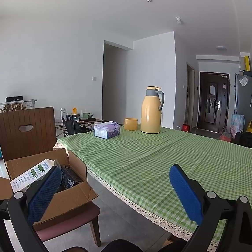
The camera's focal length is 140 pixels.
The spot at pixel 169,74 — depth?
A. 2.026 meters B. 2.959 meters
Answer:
B
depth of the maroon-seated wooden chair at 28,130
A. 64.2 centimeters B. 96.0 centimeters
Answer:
A
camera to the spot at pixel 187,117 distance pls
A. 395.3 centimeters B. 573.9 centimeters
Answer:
A
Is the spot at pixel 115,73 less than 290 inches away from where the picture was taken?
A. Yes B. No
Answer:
A
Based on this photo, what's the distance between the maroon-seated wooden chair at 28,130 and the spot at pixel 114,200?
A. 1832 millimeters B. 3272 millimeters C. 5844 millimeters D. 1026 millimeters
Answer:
D
